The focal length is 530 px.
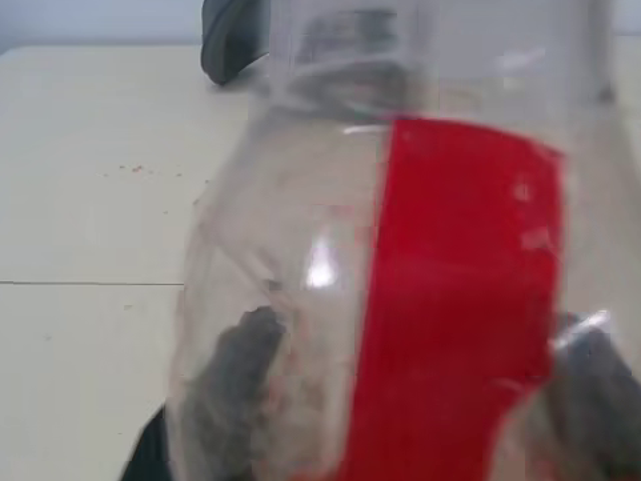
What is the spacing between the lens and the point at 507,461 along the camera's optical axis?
88mm

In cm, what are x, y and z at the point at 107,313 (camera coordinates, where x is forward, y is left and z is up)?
(21.5, 8.5, -3.0)

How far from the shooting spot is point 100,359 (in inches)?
7.64

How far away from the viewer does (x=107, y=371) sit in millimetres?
189

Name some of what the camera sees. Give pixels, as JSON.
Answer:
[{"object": "red strip", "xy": [463, 348]}]

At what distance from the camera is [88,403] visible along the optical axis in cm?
17.7

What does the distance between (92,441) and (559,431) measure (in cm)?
13.7

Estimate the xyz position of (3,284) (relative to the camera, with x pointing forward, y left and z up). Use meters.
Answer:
(0.237, 0.139, -0.020)

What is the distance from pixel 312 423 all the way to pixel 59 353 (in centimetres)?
13.3

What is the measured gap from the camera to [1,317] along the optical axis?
21.8 cm

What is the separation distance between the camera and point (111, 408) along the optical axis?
0.174 m

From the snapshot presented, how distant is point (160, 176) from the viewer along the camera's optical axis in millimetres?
313

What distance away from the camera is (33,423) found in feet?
0.564
